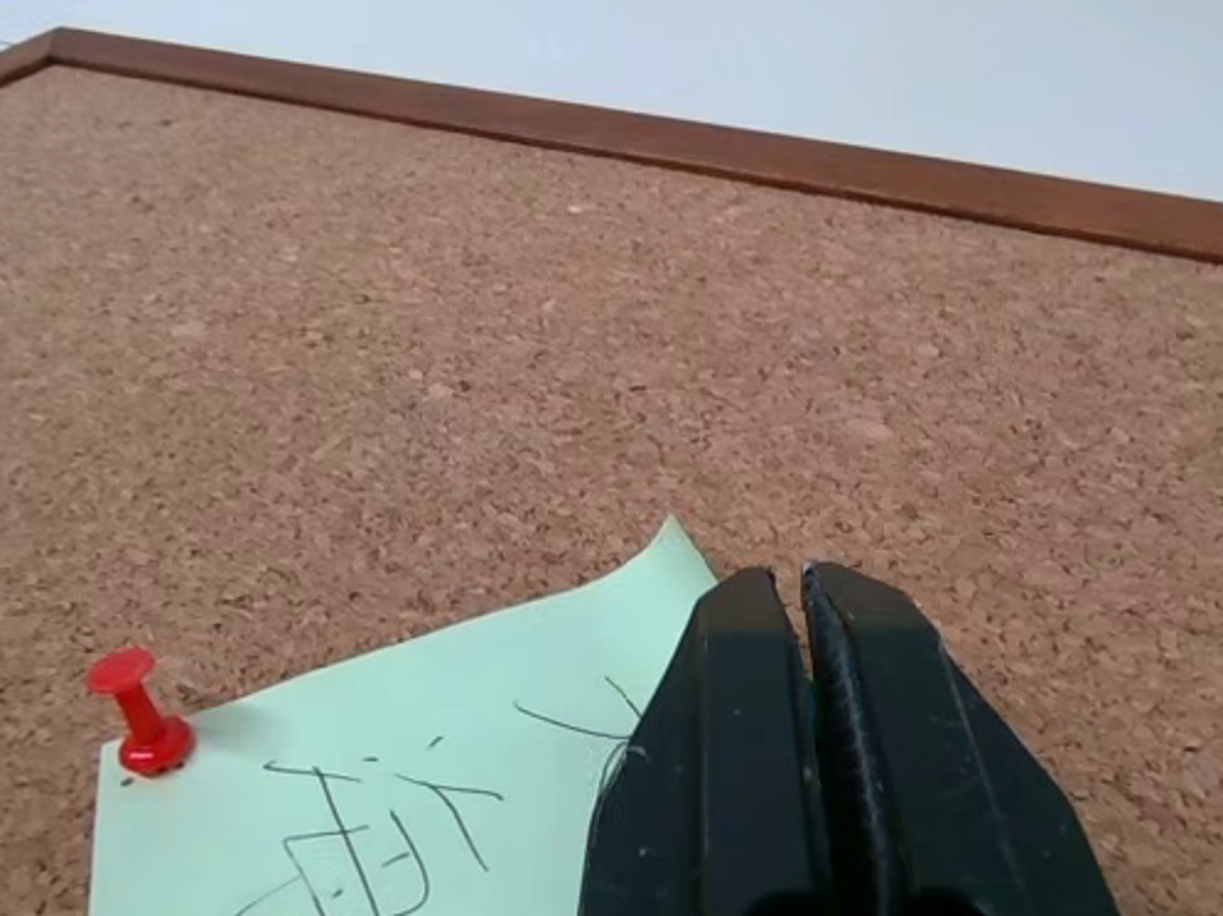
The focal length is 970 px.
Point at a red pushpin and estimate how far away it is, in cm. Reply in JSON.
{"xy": [155, 745], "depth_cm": 10.8}
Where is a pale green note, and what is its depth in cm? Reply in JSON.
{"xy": [455, 745], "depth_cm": 10.8}
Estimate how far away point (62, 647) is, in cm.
12.1
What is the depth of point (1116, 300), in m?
0.158
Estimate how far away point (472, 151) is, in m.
0.214
